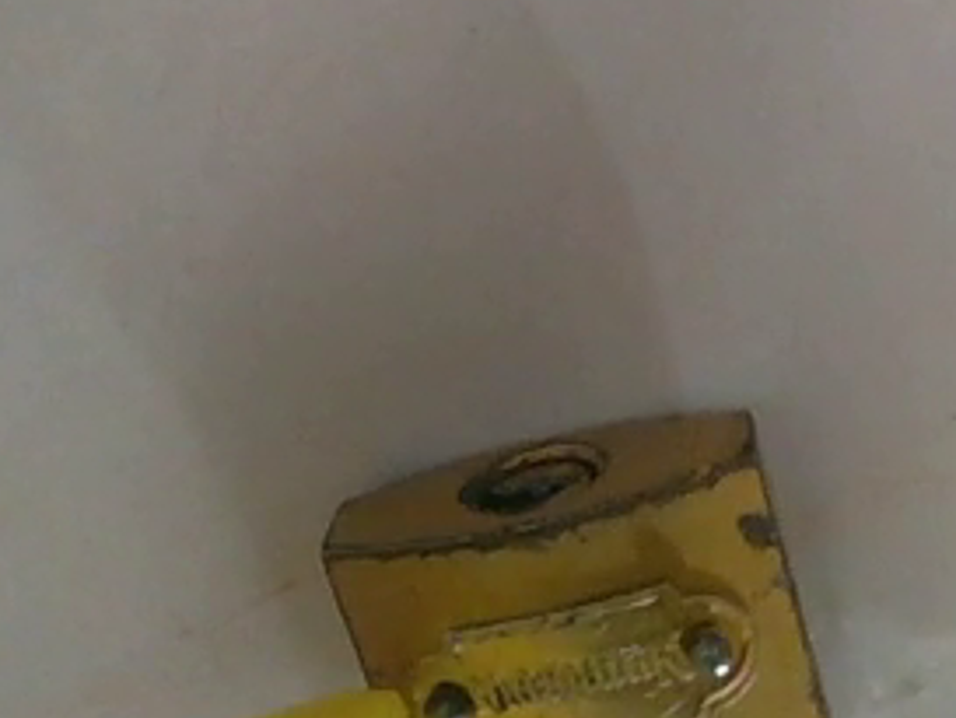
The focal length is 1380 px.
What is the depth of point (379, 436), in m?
0.098
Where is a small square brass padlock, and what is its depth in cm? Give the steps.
Location: (583, 611)
Endpoints: (399, 692), (792, 588)
Apparent span = sqrt((792 - 399)**2 + (692 - 588)**2) = 407 px
Real span ~ 2.7 cm
Depth = focal length * real span / apparent span = 1380 * 2.7 / 407 = 9.2 cm
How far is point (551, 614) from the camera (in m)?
0.088
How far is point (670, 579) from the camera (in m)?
0.089
